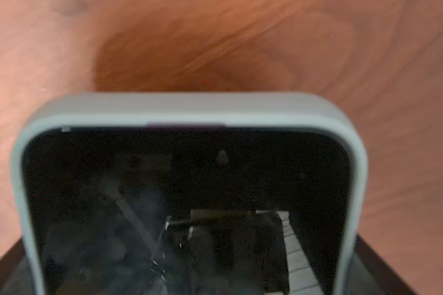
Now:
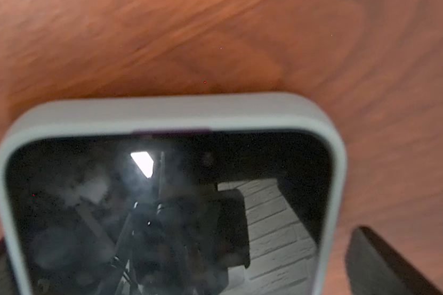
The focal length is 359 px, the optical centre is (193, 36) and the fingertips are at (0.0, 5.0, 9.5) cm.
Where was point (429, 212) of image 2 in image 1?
[429, 199]
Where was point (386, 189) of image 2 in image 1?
[388, 178]
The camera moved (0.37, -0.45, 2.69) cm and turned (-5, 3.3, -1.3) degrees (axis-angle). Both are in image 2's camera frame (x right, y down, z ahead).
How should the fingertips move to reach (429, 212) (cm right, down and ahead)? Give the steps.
Same point in image 1: (429, 199)
Lens distortion: small
With the camera's turn undone = (429, 199) rotated by (5, -3.3, 1.3) degrees = (390, 162)
Parallax in y = 162 - 212 = -50 px
Pixels from centre = 162 - 36 = 126 px
Depth = (focal length × move down - pixels from centre × move ahead) / parallax = (359 × (-0.45) - 126 × 2.69) / (-50) = (-161.55 - 338.94) / (-50) = -500.49 / (-50) = 10.0 cm
Right of the camera ≈ 6.6 cm
Down from the camera ≈ 4.6 cm
From the fingertips = (right, down, depth) - fingertips = (6.6, 4.6, 10.0) - (0.0, 5.0, 9.5) = (6.6, -0.4, 0.5) cm
Between the fingers? no
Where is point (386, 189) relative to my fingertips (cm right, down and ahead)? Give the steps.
Same point in image 1: (388, 178)
Lens distortion: small
With the camera's turn undone = (388, 178) rotated by (5, -3.3, 1.3) degrees = (354, 143)
Parallax in y = 143 - 189 = -46 px
Pixels from centre = 143 - 36 = 107 px
Depth = (focal length × move down - pixels from centre × move ahead) / parallax = (359 × (-0.45) - 107 × 2.69) / (-46) = (-161.55 - 287.83) / (-46) = -449.38 / (-46) = 9.8 cm
Right of the camera ≈ 5.3 cm
Down from the camera ≈ 3.9 cm
From the fingertips = (right, down, depth) - fingertips = (5.3, 3.9, 9.8) - (0.0, 5.0, 9.5) = (5.3, -1.1, 0.3) cm
Between the fingers? no
